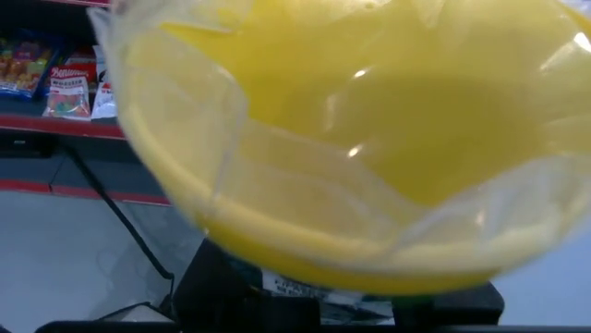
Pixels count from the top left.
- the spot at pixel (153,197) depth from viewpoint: 116cm.
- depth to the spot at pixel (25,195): 123cm.
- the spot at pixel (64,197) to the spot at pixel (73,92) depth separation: 41cm.
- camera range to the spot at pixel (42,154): 119cm.
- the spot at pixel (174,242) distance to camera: 120cm.
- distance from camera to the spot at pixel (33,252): 116cm.
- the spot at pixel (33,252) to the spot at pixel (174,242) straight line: 52cm.
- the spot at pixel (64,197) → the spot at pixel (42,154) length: 19cm.
